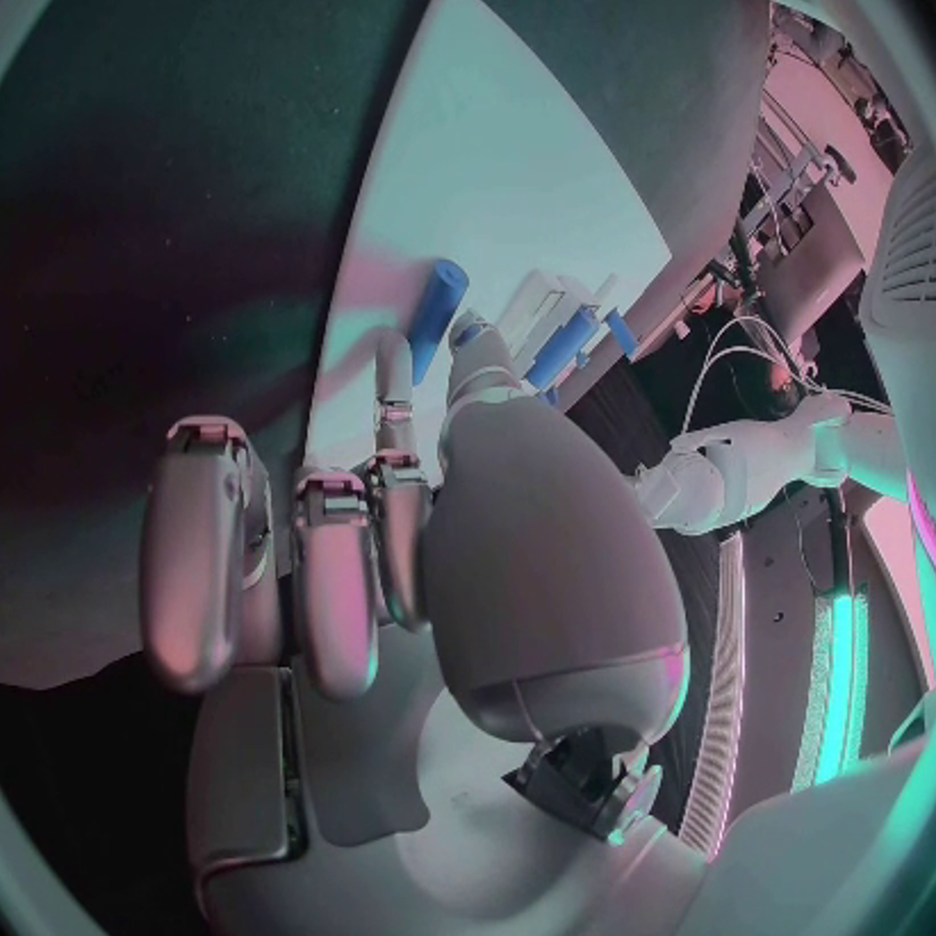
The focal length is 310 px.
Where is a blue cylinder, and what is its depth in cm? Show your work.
Position in the image: (570, 335)
Endpoints: (531, 380), (593, 313)
Size in the image = sqrt((593 - 531)^2 + (380 - 313)^2) = 91 px
Actual size ≈ 5.8 cm
Depth = focal length * actual size / size in the image = 310 * 5.8 / 91 = 19.8 cm
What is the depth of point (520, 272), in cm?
14.6
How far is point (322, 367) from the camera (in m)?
0.117
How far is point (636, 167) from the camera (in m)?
0.125
